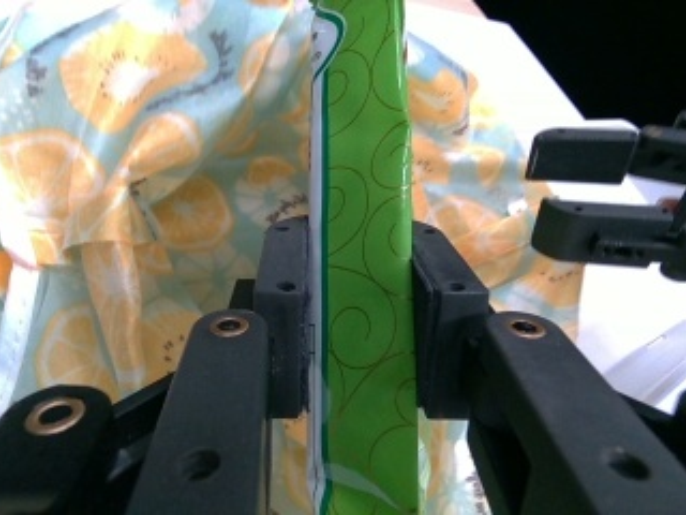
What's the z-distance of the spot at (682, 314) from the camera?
40.4 cm
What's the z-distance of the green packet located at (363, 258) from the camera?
8.1 cm
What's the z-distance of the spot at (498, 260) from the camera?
24.0 cm
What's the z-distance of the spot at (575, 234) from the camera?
16.7 cm
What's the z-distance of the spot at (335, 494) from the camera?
8.1 cm
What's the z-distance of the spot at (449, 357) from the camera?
7.7 cm
